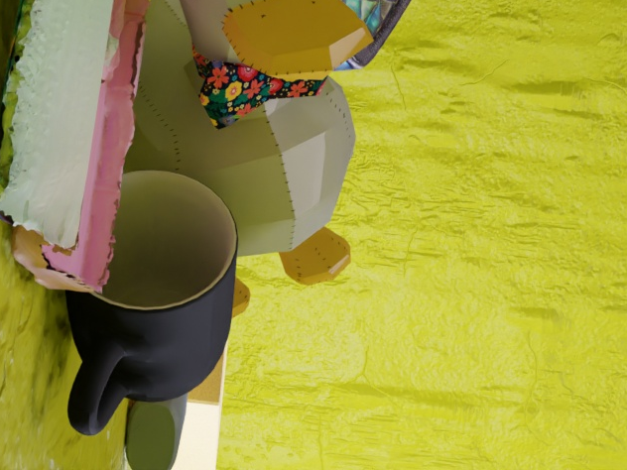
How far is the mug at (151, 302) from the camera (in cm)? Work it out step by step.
Opposite edges: (126, 173), (109, 419)
Physical size ~ 12.3 cm
Size in pixels = sqrt((126 - 109)**2 + (419 - 173)**2) = 247 px
Focal length ~ 910 px
Depth = focal length * physical size / size in pixels = 910 * 12.3 / 247 = 45.3 cm
